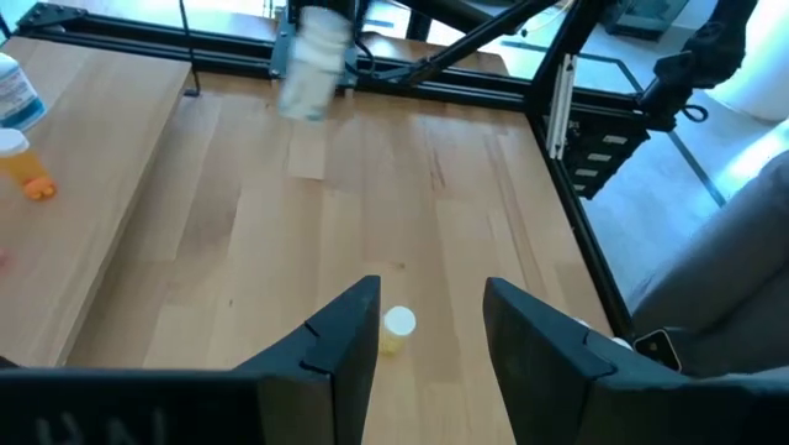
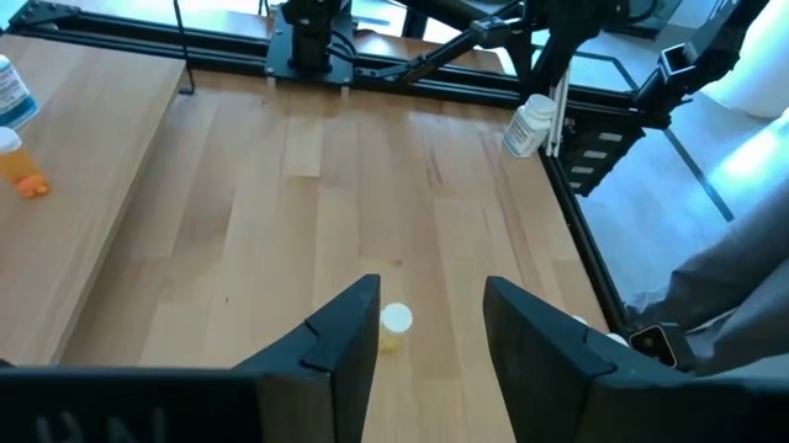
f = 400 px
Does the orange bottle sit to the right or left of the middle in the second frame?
left
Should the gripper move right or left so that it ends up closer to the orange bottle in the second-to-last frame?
left
